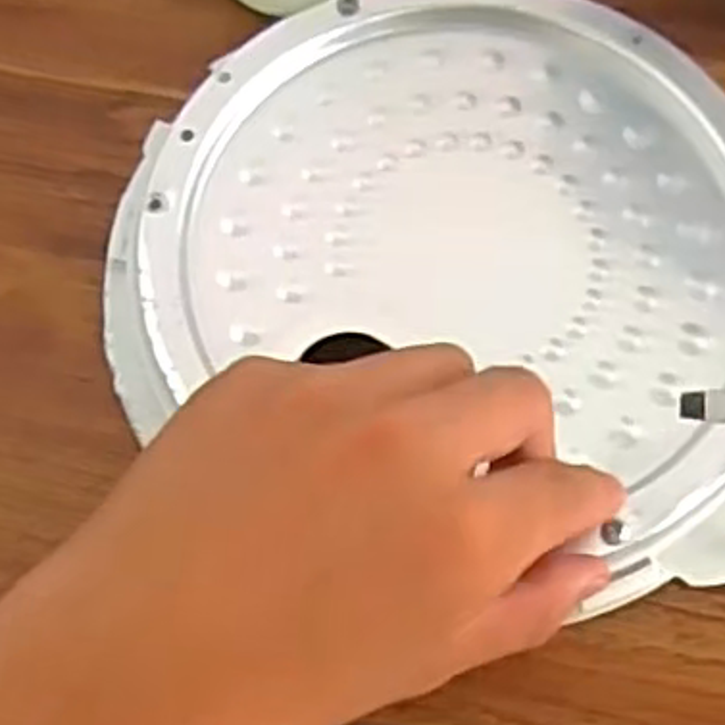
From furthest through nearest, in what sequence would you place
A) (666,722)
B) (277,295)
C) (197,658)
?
(277,295) → (666,722) → (197,658)

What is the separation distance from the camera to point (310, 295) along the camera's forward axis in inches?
12.85

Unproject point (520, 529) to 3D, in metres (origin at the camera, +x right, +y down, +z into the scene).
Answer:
(0.032, 0.034, 0.235)

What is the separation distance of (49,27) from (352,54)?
101 millimetres

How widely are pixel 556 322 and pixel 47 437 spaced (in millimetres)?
146

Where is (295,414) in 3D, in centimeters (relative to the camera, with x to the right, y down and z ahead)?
(-1.4, 1.1, 23.7)

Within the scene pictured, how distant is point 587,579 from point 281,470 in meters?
0.090

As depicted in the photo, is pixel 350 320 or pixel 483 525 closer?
pixel 483 525

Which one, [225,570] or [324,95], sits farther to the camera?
[324,95]

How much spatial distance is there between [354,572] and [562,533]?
5.4cm

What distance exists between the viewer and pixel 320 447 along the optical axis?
233 mm

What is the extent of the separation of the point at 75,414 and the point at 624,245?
0.163 metres

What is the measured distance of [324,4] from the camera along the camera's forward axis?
35.8 centimetres

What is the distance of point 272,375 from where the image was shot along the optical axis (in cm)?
24.6

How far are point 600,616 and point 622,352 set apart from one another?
0.072m

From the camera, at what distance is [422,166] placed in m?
0.343

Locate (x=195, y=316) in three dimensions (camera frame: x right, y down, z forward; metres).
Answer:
(-0.046, -0.013, 0.320)

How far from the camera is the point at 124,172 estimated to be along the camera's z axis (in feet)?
1.156

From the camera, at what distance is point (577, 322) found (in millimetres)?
328

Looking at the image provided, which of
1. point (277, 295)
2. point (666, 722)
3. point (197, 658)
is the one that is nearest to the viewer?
point (197, 658)

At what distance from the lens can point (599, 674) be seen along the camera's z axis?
302 millimetres

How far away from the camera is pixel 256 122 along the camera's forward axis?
0.344 m

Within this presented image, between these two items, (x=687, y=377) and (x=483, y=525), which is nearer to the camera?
(x=483, y=525)
